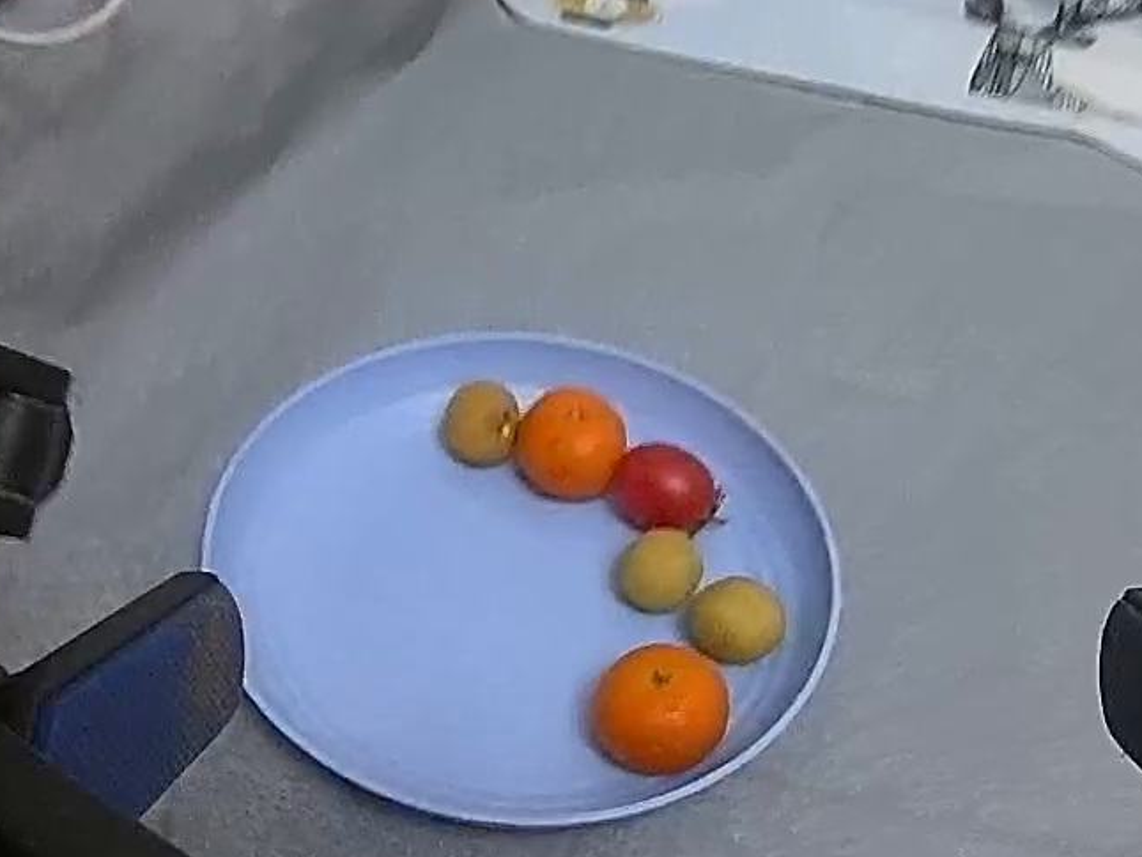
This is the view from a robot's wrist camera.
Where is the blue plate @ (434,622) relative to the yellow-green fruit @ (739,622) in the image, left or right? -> Left.
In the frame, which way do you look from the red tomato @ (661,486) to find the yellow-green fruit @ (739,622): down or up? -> Down.
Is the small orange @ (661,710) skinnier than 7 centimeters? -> Yes.
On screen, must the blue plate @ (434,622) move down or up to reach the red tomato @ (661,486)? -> Up.
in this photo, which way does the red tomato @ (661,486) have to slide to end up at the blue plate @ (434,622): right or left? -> Left.
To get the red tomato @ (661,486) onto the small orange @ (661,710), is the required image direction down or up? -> Down.
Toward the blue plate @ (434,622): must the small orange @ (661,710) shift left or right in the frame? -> Left.
